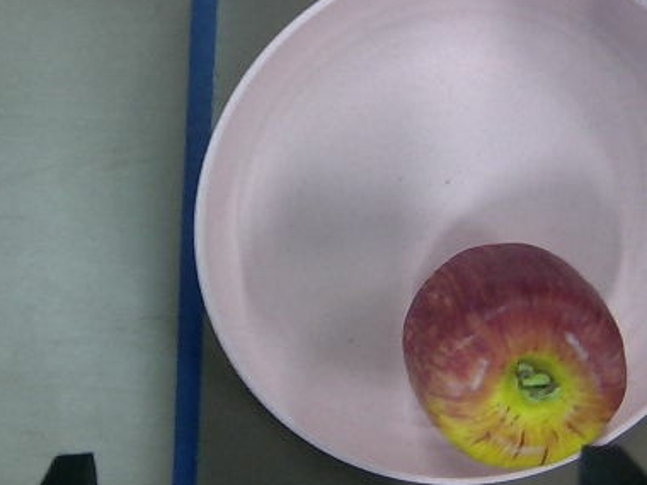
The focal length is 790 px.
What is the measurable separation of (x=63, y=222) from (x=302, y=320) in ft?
0.334

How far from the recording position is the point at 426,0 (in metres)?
0.277

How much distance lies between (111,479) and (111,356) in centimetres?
5.5

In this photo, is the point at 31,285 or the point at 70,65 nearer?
the point at 70,65

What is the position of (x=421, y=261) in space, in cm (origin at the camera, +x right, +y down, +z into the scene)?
(3.8, 0.7, 31.5)

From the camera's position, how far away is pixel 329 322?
31.9 cm

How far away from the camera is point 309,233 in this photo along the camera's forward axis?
1.010ft

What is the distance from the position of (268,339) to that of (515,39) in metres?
0.147

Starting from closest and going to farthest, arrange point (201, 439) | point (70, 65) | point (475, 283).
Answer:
point (475, 283) → point (70, 65) → point (201, 439)

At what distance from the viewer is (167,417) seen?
1.084 ft

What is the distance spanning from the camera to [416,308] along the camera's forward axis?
285 millimetres

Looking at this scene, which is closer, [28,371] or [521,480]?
[28,371]

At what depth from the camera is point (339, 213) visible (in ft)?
1.006

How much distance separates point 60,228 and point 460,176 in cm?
15.8

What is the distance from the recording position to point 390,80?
0.294 metres

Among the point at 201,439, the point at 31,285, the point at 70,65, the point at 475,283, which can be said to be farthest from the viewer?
the point at 201,439

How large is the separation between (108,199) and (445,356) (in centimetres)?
14.1

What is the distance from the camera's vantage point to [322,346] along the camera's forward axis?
0.320 meters

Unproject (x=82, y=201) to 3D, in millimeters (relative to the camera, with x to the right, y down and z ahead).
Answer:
(-94, -16, 303)

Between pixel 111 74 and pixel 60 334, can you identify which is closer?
pixel 111 74

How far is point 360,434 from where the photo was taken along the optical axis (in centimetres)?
31.8

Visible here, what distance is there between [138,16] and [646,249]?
0.215m

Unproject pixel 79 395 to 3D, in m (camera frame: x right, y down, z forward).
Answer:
(-0.101, 0.063, 0.325)
